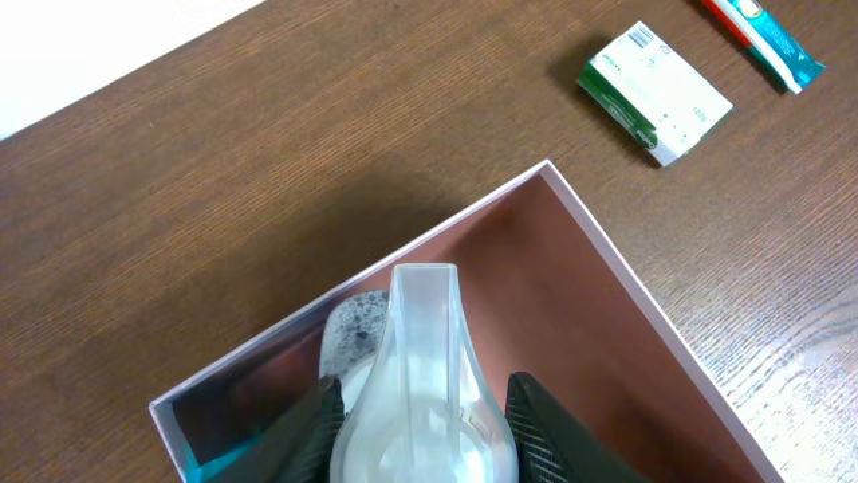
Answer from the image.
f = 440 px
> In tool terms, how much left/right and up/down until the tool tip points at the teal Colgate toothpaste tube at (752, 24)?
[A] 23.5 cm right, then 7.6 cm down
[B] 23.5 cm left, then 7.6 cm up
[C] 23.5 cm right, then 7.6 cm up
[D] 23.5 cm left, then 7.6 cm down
[C] 23.5 cm right, then 7.6 cm up
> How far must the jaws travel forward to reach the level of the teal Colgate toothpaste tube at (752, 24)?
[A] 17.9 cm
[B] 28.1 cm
[B] 28.1 cm
